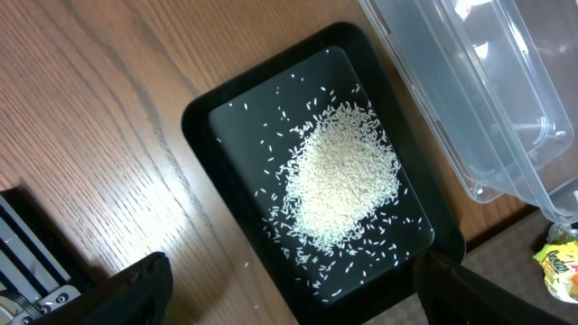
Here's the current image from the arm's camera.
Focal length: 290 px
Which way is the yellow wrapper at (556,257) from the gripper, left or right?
Right
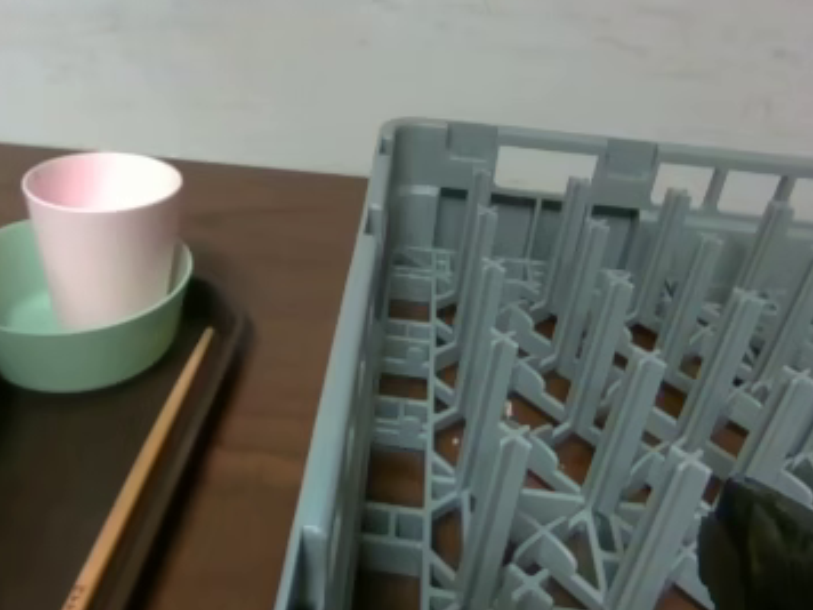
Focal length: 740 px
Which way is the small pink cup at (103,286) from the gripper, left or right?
Left
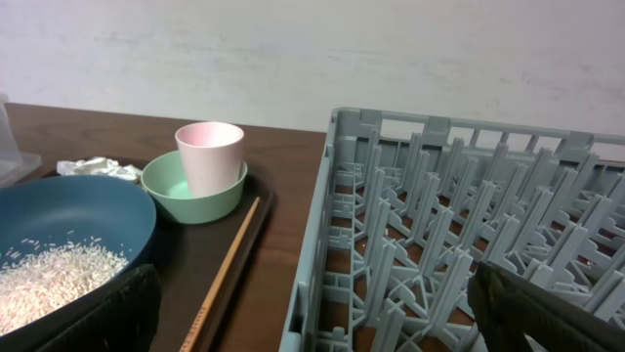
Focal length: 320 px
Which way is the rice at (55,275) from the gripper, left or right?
Left
